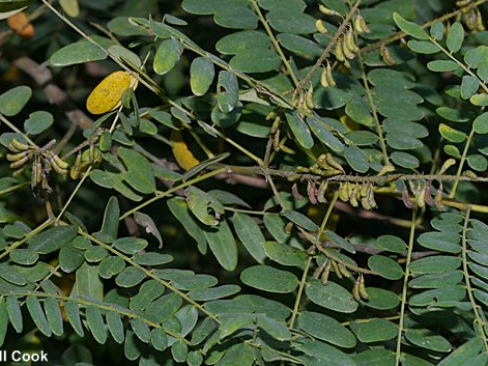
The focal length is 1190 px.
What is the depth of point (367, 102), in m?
0.42
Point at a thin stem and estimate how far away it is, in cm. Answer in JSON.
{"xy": [340, 177], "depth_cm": 36.7}
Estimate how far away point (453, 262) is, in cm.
36.5
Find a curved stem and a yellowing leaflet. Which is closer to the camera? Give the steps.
Curved stem: pixel (256, 7), depth ≈ 42.4 cm
Yellowing leaflet: pixel (110, 92), depth ≈ 38.3 cm
Depths: 38.3 < 42.4
Closer: yellowing leaflet
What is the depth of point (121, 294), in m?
0.39
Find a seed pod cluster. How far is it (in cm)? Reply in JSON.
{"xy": [37, 163], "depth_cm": 36.9}
